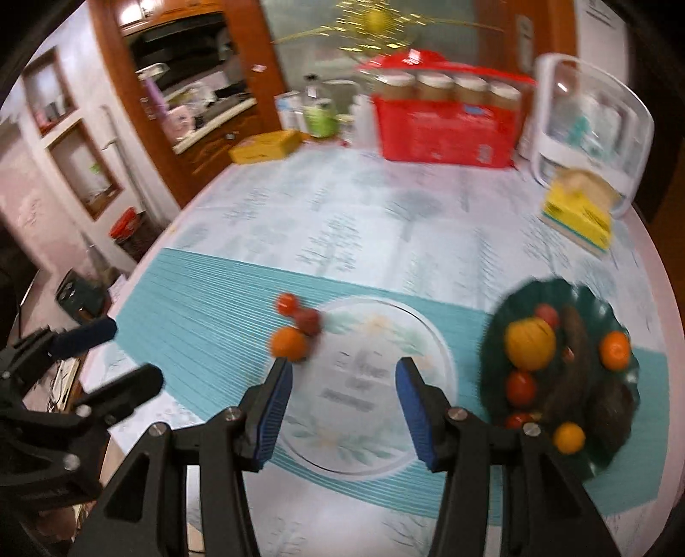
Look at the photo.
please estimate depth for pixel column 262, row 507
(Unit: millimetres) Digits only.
187
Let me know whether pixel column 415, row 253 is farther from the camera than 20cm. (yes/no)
Yes.
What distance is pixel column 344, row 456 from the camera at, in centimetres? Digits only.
21.3
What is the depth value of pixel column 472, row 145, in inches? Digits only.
15.5
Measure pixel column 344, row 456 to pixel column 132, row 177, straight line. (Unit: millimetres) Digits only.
1648
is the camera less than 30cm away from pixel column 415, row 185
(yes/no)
No.
